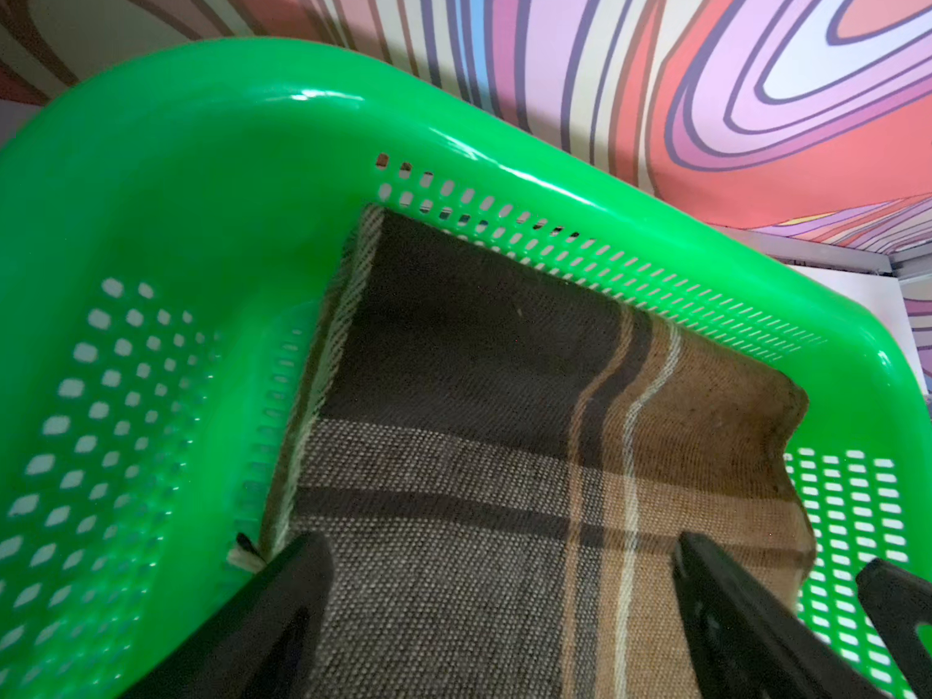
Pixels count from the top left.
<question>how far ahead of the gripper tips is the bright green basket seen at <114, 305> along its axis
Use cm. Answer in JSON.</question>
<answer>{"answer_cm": 2.4}</answer>
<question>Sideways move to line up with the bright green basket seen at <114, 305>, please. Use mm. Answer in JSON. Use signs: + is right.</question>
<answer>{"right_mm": -89}</answer>
